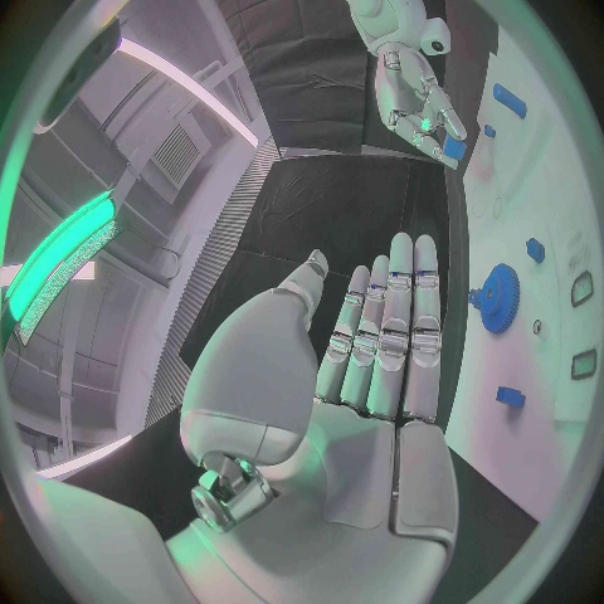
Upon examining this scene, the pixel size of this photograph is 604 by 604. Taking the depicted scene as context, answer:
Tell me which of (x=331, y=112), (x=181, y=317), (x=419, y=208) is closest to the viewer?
(x=419, y=208)

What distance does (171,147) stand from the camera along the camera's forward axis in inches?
55.48

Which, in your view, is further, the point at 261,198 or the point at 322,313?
the point at 261,198

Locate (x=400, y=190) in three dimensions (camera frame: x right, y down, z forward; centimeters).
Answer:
(50.9, -48.1, 74.8)

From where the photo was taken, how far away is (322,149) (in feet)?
3.525

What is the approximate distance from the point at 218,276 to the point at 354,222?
1006 mm

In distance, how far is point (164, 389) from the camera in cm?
115.9

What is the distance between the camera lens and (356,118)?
2.658ft

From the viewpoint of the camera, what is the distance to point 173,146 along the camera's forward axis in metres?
1.413

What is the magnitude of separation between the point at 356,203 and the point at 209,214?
4.949 ft

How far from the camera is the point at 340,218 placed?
33.24 inches

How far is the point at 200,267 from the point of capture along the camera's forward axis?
1.337m

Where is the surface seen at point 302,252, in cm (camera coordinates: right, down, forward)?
(-1.3, -21.6, 87.8)

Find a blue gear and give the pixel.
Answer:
(497, 298)

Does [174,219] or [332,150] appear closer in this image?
[332,150]

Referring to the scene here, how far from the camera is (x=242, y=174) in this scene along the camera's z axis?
151.1 cm

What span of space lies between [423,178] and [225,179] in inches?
74.50

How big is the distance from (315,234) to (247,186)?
0.968m
